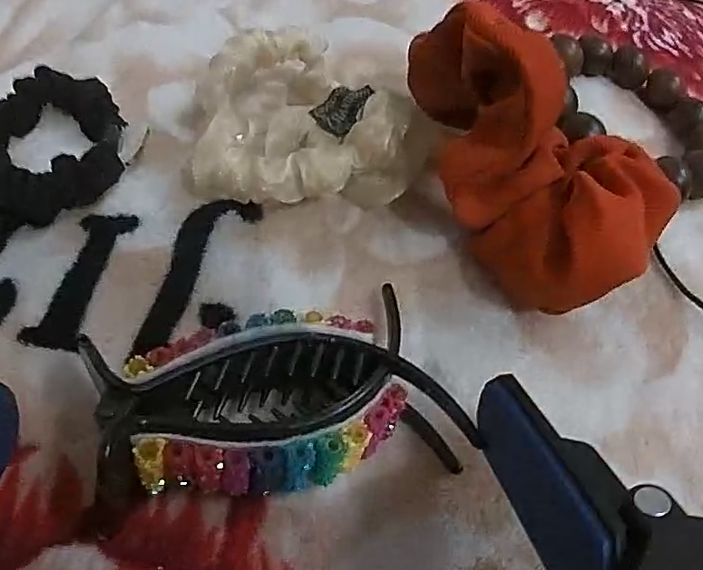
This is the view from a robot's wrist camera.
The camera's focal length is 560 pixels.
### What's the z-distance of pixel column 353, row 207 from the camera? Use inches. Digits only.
6.6

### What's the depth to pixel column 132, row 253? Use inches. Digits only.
6.0

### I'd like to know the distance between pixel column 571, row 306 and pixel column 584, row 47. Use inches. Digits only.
5.9

